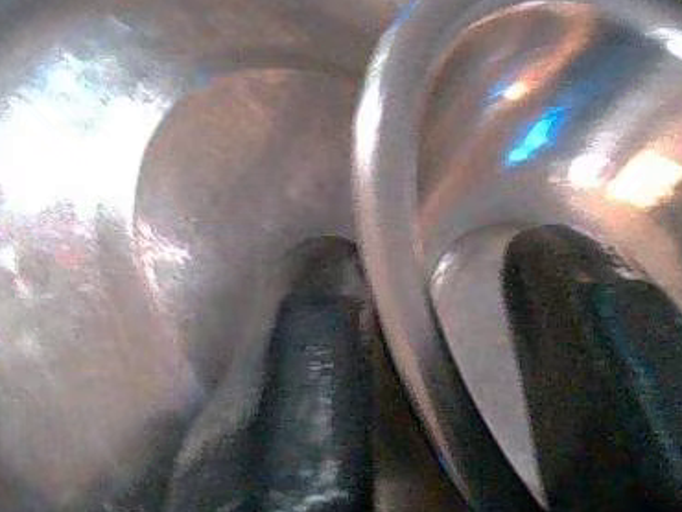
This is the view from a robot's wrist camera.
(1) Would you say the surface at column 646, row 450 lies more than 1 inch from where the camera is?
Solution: Yes.
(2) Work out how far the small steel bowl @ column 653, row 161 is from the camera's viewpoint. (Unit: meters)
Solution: 0.152 meters.
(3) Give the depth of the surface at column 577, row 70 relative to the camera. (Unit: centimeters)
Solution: 13.6 centimeters.
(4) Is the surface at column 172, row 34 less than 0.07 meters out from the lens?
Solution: No.
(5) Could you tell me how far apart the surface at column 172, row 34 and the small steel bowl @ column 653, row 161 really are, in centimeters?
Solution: 10.0 centimeters.
